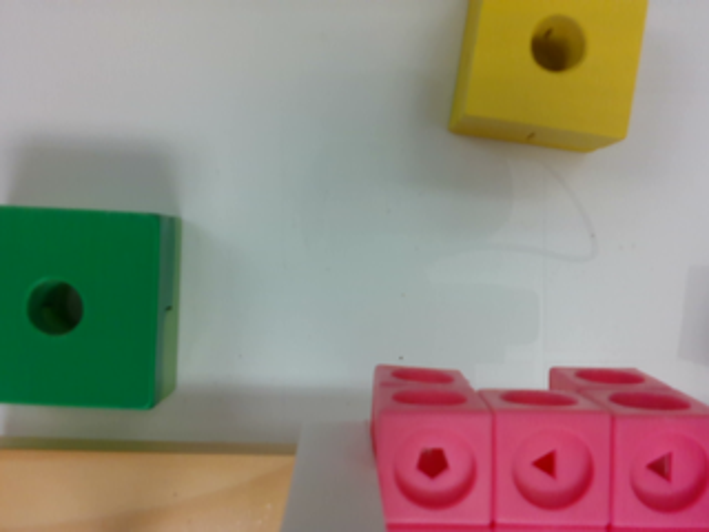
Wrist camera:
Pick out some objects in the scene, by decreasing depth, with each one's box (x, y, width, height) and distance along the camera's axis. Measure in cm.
1. light wooden strip: [0, 441, 295, 91], 21.6 cm
2. yellow cube: [450, 0, 197, 151], 20.3 cm
3. green cube: [0, 206, 179, 204], 19.9 cm

